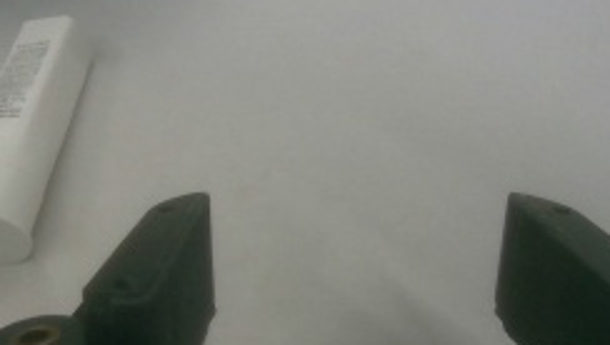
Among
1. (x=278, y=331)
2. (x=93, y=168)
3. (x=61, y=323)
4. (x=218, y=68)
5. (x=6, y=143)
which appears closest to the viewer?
(x=61, y=323)

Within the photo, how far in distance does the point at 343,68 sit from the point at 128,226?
8.7cm

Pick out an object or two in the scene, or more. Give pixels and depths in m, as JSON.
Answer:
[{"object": "tube", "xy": [16, 133], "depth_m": 0.157}]

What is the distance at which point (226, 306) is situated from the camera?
0.458ft

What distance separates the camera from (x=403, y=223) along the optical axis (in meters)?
0.148

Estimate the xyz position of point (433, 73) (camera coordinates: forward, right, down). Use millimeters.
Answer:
(181, 43, -32)

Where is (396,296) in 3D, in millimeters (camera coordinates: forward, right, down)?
(135, 23, 31)

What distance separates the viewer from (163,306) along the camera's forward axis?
67 millimetres

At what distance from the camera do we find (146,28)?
0.215m

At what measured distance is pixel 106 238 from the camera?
157 mm

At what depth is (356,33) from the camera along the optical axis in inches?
7.78

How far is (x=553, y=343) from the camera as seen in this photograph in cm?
7.9

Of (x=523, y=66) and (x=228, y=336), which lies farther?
(x=523, y=66)

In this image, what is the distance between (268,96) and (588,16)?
4.47 inches

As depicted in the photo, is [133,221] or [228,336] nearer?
[228,336]

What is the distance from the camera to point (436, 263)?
5.48 inches

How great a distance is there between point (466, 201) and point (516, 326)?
63 mm

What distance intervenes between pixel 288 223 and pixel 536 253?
0.260 feet
